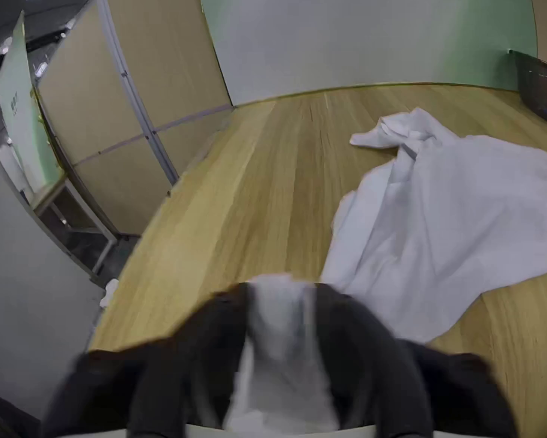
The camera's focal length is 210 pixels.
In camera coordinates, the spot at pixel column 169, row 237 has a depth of 25.8 centimeters.
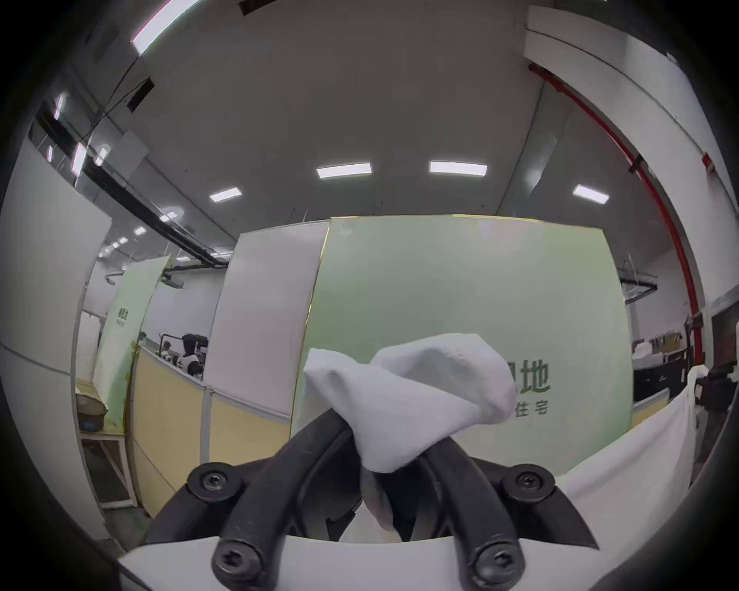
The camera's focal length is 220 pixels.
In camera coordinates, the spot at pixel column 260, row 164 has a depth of 402.9 centimeters.
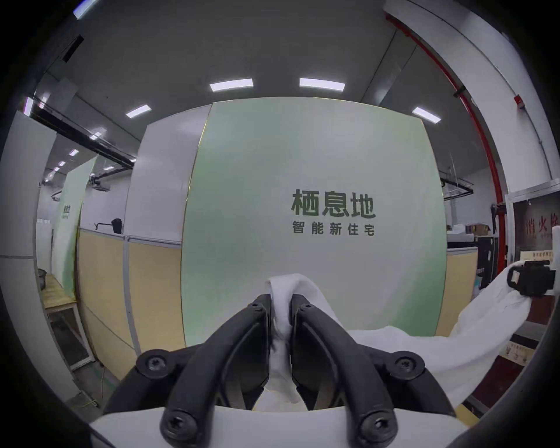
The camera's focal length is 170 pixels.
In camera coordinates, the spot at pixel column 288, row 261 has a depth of 54.1 centimeters.
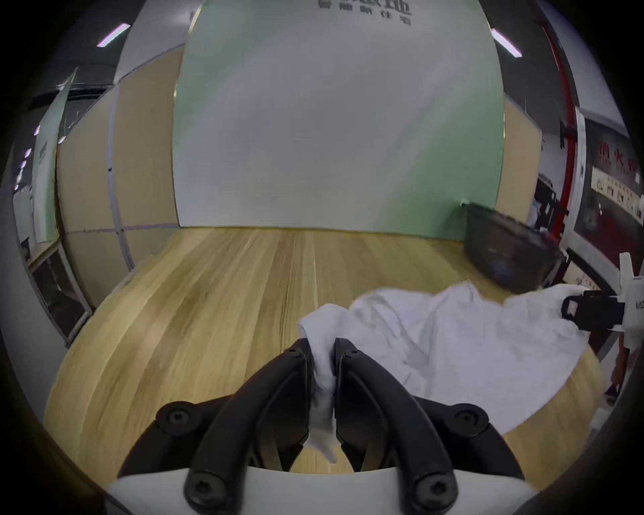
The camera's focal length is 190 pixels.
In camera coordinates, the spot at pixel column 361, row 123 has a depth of 41.9 centimeters.
